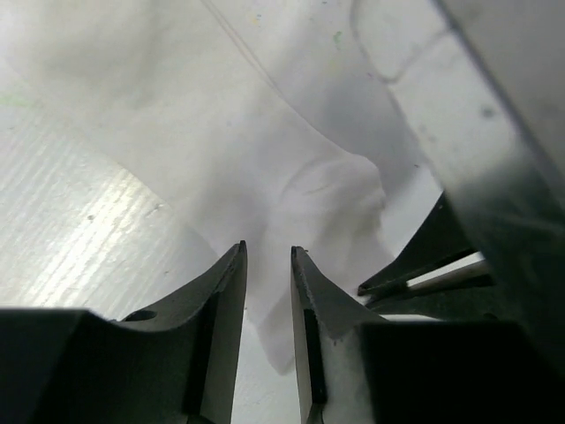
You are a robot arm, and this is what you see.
Q1. Give an estimate of the distance between the white sock at [291, 150] and the surface at [120, 21]. I need it in cm.
A1. Approximately 11 centimetres

Q2. What's the depth to the white sock at [291, 150] in cm?
A2. Approximately 20 centimetres

Q3. Which is nearer to us in this shot, the surface at [407, 217] or the surface at [445, 220]?
A3. The surface at [445, 220]

Q4. How far is the surface at [249, 109] from where the picture was taken in cm?
A4. Approximately 20 centimetres

